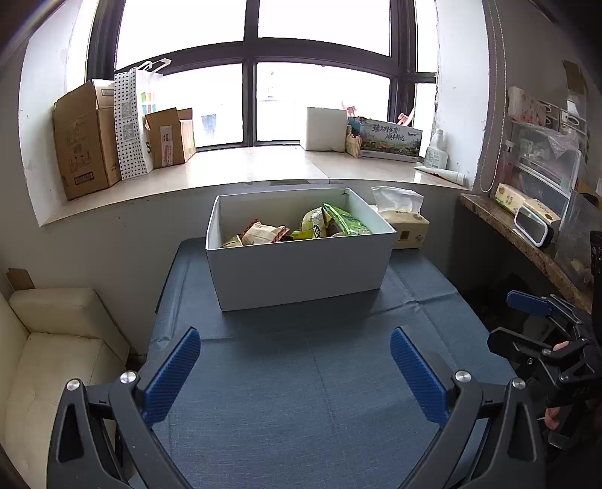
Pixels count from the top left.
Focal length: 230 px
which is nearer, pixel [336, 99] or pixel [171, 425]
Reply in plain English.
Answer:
Checking pixel [336, 99] against pixel [171, 425], the one with less depth is pixel [171, 425].
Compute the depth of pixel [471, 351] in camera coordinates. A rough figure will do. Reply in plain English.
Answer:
The picture puts pixel [471, 351] at a depth of 28 cm.
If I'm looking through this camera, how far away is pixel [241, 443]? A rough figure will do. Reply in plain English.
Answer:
The distance from the camera to pixel [241, 443] is 19 cm.
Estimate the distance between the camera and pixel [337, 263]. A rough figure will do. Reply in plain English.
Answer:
The distance between the lens and pixel [337, 263] is 34 cm.
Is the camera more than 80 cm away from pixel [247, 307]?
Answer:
Nope.
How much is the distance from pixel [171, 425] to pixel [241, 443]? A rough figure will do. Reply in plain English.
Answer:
The 3D distance between pixel [171, 425] and pixel [241, 443] comes to 9 cm.
